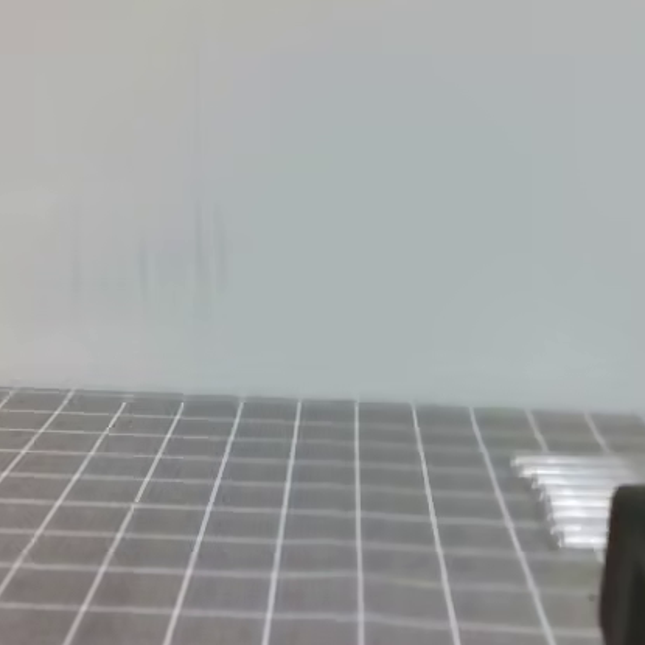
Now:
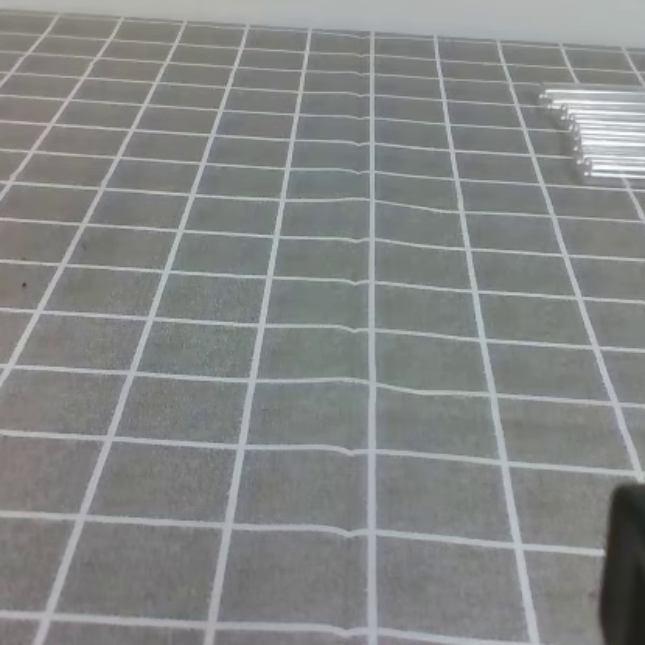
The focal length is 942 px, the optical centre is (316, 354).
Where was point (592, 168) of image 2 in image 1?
[565, 540]
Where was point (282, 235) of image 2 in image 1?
[274, 615]
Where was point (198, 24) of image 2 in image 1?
[197, 397]
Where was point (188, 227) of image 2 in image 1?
[184, 608]
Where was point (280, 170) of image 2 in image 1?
[273, 543]
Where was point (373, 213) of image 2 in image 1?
[362, 590]
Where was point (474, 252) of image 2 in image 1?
[461, 631]
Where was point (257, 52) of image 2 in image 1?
[252, 423]
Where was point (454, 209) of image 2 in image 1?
[439, 583]
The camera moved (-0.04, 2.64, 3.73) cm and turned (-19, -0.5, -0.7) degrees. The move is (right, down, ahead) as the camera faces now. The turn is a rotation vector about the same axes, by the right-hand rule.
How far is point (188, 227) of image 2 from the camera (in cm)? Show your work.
Match in image 1: (184, 608)
Lens distortion: small
Without the rotation = (184, 608) rotated by (19, 0.5, 0.7) degrees = (195, 288)
Shift in y = 288 - 227 = 61 px
Pixels from centre = 288 - 354 = -66 px
Depth = (focal length · move down - pixels from centre · move ahead) / shift = (942 · 2.64 - (-66) · 3.73) / 61 = (2486.88 - (-246.18)) / 61 = 2733.06 / 61 = 44.8 cm
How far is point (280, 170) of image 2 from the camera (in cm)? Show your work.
Match in image 1: (273, 543)
Lens distortion: small
Without the rotation = (273, 543) rotated by (19, 0.5, 0.7) degrees = (281, 227)
Shift in y = 227 - 170 = 57 px
Pixels from centre = 227 - 354 = -127 px
Depth = (focal length · move down - pixels from centre · move ahead) / shift = (942 · 2.64 - (-127) · 3.73) / 57 = (2486.88 - (-473.71)) / 57 = 2960.59 / 57 = 51.9 cm
